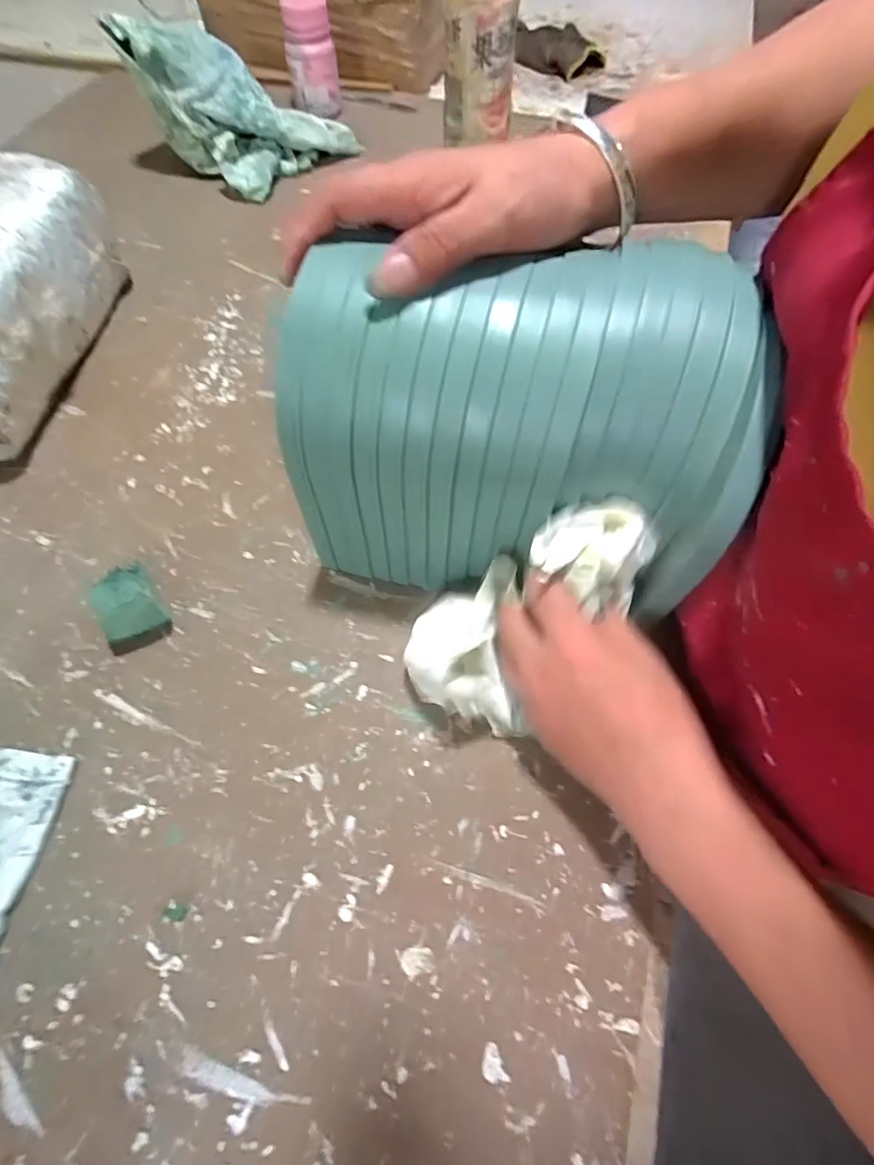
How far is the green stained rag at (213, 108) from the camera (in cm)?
54.4
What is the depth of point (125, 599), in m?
0.32
